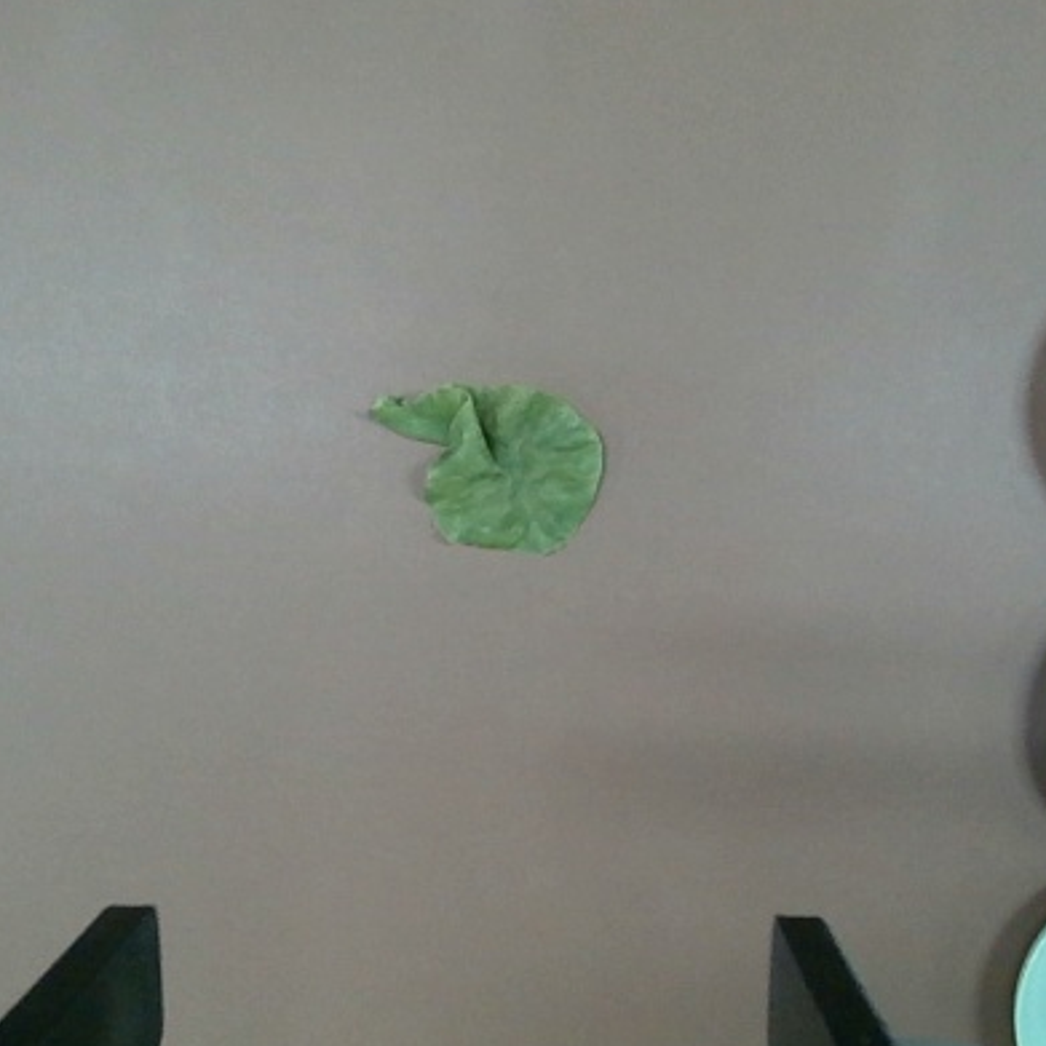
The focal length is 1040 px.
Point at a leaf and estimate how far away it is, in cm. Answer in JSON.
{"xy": [514, 482], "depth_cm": 65.9}
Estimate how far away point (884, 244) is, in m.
0.659
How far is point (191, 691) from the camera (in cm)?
66.3
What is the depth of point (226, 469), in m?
0.652
